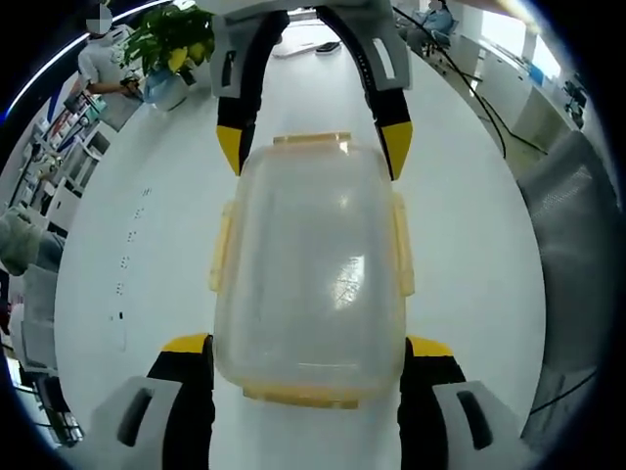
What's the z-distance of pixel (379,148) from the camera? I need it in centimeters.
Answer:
23cm
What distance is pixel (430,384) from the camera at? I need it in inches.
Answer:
2in
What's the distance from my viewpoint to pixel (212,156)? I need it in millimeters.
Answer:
270mm
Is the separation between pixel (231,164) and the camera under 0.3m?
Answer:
yes
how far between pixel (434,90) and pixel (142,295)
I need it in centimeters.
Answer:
62cm
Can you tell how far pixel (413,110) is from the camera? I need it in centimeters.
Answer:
26cm
